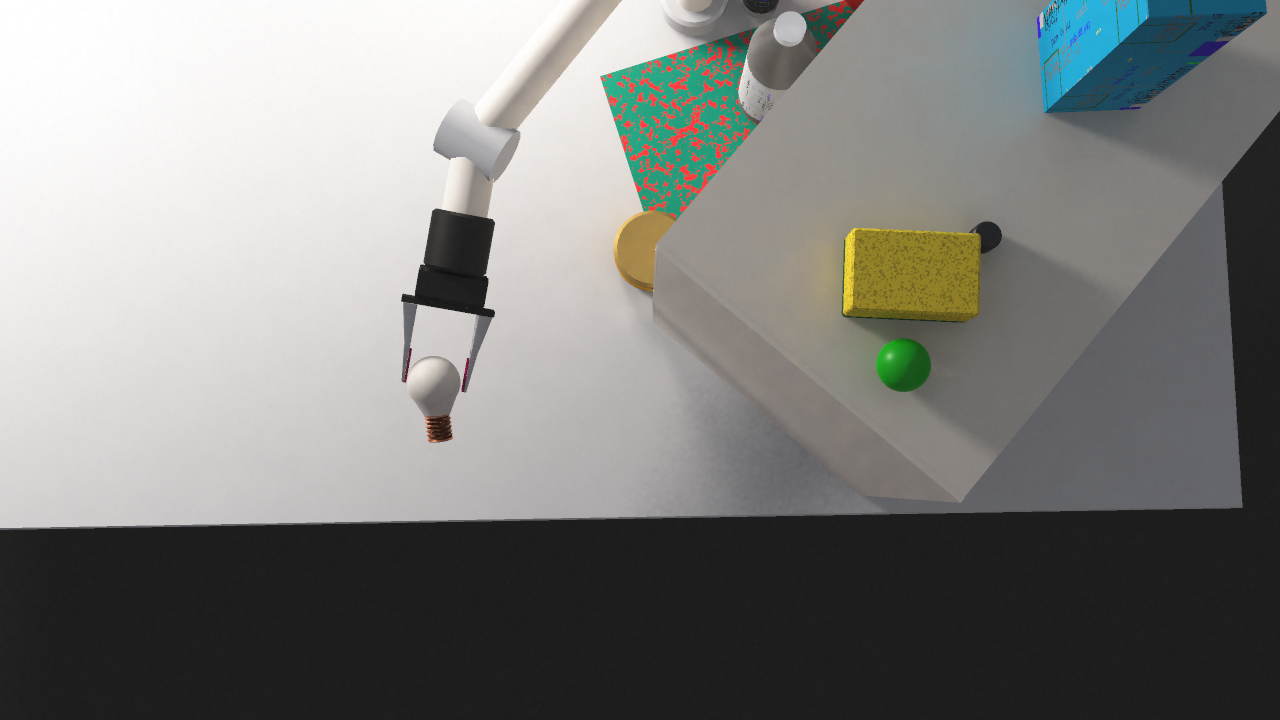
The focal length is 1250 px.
The sponge at <911, 275> has a depth from the camera of 912 mm.
The picture puts the bottle at <774, 63> at a depth of 1233 mm.
In terms of distance to the camera, between point <1123, 160> and the box at <1130, 47> the larger belongs to point <1123, 160>.
